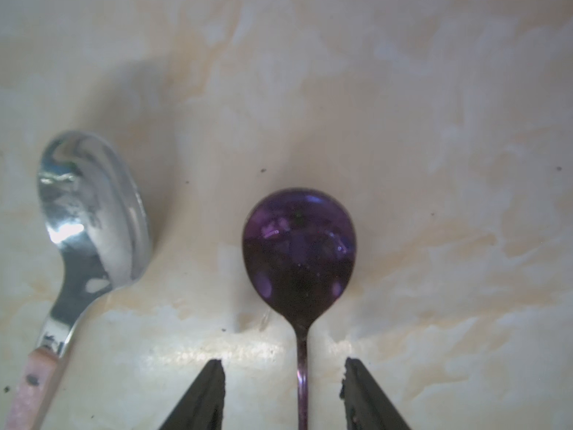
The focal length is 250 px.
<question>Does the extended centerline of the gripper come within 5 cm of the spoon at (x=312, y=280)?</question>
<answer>yep</answer>
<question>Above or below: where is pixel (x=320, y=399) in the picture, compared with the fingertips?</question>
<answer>below</answer>
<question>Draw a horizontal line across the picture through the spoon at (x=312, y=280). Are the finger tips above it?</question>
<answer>nope</answer>
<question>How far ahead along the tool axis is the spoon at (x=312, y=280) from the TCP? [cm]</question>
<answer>0.7</answer>
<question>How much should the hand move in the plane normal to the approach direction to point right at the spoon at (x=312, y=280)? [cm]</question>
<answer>right by 0.3, up by 2.9</answer>
